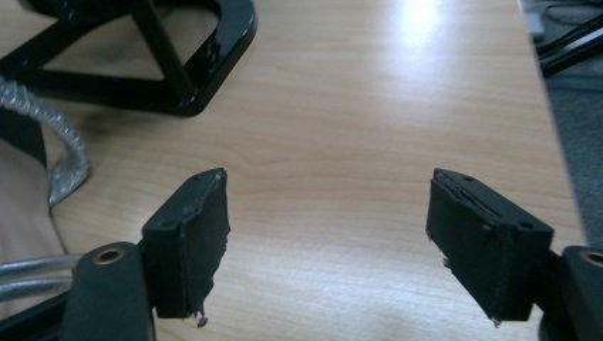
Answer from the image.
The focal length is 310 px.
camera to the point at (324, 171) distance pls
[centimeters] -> Roughly 20.5 cm.
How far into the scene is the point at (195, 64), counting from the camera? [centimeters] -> Roughly 27.8 cm.
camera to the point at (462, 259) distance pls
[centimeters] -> Around 8.4 cm.
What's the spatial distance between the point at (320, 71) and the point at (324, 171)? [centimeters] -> Roughly 10.8 cm.
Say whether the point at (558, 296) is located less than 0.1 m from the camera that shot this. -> yes
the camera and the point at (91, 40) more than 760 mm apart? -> no
